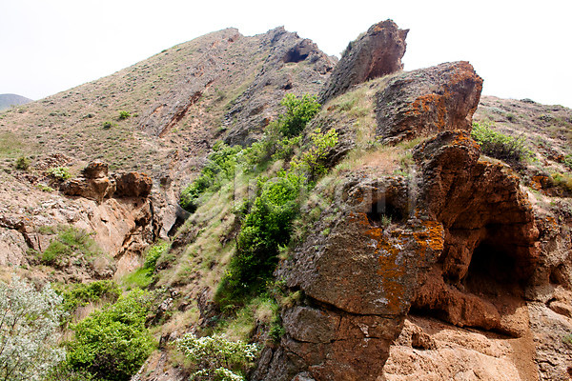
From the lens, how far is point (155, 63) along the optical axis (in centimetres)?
4728

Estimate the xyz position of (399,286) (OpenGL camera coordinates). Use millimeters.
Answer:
(2017, -1697, -4863)

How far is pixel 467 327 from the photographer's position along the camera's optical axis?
6191 millimetres

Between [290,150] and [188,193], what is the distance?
42.4ft

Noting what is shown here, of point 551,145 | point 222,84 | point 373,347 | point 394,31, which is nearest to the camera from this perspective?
point 373,347

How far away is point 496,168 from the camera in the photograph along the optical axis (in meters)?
6.07

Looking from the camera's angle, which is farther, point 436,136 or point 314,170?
point 314,170

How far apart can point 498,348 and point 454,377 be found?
151 cm

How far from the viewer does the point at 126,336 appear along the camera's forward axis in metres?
9.93

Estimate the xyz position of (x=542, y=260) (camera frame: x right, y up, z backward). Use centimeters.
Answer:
(622, -170, -664)

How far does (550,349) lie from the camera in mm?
5863

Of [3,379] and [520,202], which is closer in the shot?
[520,202]

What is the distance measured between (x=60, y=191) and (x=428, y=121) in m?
21.6

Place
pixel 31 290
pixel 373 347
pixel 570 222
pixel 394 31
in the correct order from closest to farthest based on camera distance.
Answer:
pixel 373 347 → pixel 570 222 → pixel 31 290 → pixel 394 31

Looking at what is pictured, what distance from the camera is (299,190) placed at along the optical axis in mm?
9148

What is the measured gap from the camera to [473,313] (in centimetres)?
621

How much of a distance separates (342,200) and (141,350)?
8.78 meters

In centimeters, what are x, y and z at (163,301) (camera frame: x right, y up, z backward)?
(-514, -466, -1153)

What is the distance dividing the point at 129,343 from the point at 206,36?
201ft

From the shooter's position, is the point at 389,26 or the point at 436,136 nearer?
the point at 436,136

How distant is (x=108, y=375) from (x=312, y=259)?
8.54 metres

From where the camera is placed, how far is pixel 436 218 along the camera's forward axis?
5.44 meters

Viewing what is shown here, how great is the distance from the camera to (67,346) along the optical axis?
31.7 ft
